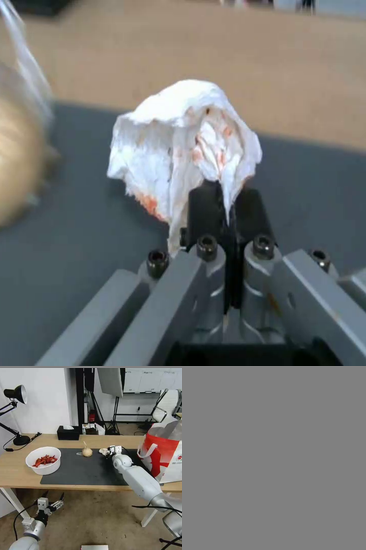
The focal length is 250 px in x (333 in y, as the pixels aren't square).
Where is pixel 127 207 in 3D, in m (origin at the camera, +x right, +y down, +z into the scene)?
(-0.039, 0.013, 0.178)

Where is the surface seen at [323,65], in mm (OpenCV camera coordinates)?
(165, -104, 280)

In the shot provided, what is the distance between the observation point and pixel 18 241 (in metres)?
0.16

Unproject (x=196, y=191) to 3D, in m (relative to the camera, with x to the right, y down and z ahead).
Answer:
(0.007, 0.003, 0.120)

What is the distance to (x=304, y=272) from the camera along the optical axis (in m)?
0.07

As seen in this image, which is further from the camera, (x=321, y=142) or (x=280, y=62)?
(x=280, y=62)

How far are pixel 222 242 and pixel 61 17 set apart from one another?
378 mm

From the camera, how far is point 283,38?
12.41 inches

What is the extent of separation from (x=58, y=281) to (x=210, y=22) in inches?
12.23

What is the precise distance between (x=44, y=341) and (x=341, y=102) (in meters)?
0.29

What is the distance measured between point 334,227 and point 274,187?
46mm

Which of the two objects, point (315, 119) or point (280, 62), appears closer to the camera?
point (315, 119)

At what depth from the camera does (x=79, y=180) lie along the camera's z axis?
191 mm

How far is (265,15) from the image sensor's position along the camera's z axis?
351 millimetres

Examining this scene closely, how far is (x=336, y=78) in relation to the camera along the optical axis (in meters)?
0.27

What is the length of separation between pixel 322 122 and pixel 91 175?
208 millimetres

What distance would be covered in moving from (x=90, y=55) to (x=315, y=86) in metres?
0.26

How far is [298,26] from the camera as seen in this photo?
1.090 ft

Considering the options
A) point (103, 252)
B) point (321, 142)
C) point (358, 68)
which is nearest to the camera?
point (103, 252)

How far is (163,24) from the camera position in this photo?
34.3 cm

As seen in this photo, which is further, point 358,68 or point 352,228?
point 358,68

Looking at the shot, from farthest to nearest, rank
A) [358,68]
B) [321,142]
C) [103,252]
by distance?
[358,68] → [321,142] → [103,252]

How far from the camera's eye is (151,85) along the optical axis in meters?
0.26
